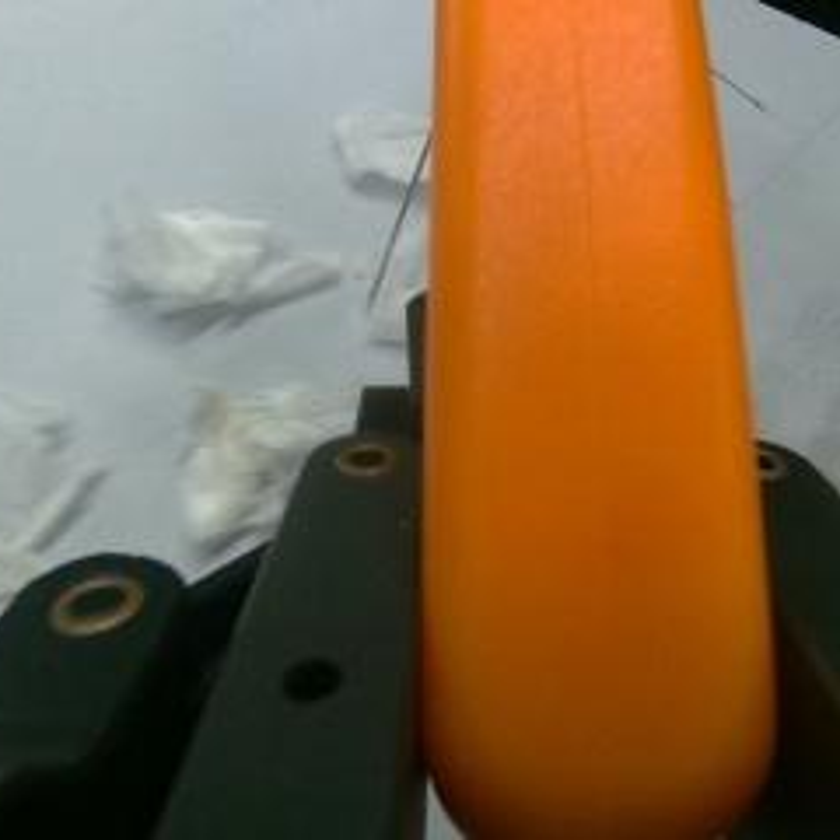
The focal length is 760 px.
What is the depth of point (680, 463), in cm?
6.3
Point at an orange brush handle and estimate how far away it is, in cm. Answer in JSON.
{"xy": [596, 663], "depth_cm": 5.8}
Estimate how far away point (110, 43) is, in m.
0.30
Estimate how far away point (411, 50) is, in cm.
33.4
